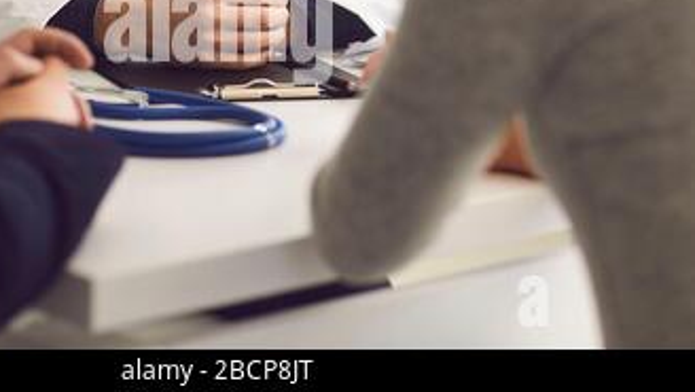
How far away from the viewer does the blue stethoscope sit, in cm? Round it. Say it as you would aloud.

One hundred ninety centimetres.

